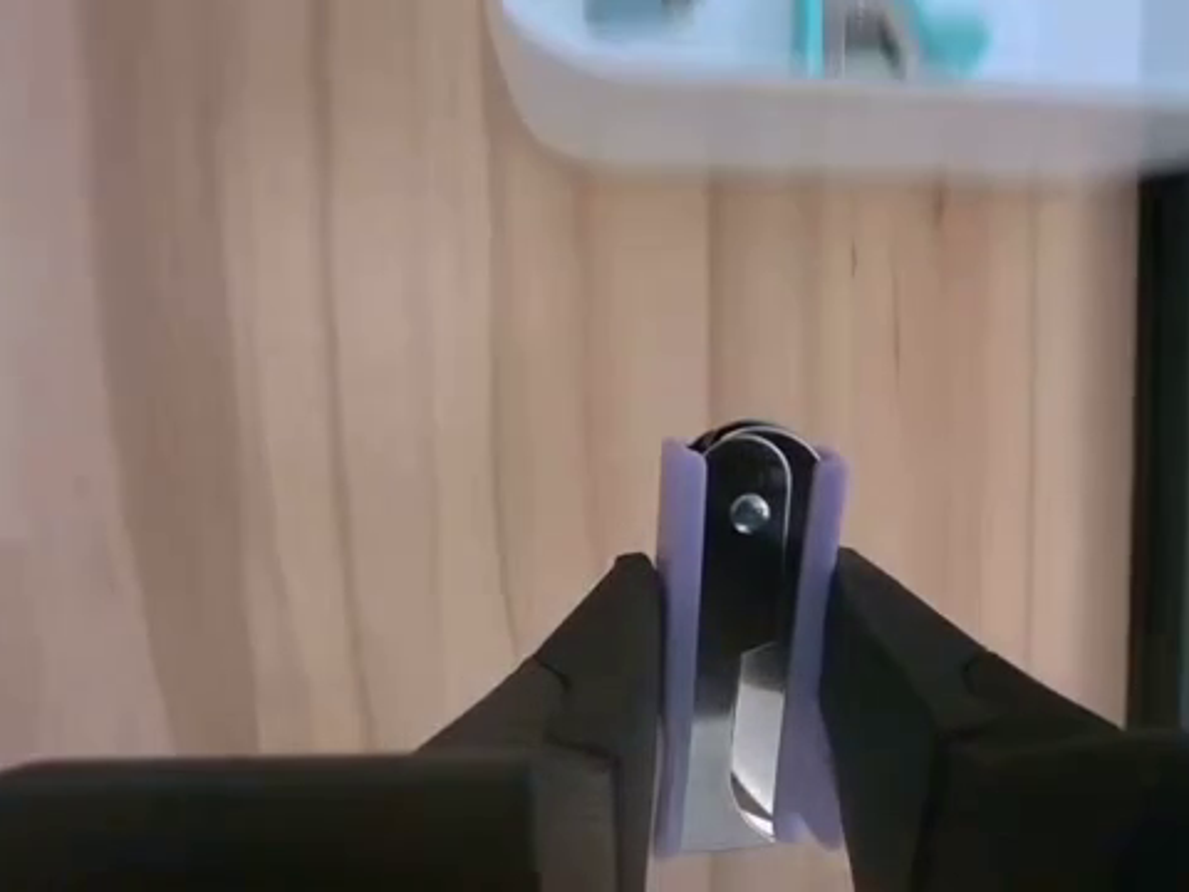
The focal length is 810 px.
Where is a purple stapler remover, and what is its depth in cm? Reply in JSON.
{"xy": [751, 486], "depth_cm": 9.6}
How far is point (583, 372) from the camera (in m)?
0.206
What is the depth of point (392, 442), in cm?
19.8
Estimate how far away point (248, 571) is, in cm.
19.4
